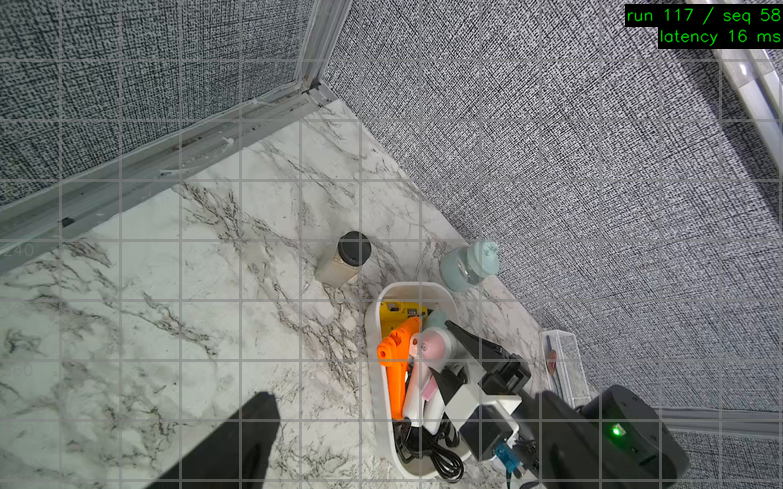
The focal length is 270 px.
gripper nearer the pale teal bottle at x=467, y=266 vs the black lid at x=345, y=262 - The black lid
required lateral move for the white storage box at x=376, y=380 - Left
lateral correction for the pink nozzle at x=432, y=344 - Right
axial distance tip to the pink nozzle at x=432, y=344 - 18.2 cm
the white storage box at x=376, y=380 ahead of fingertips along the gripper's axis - 19.9 cm
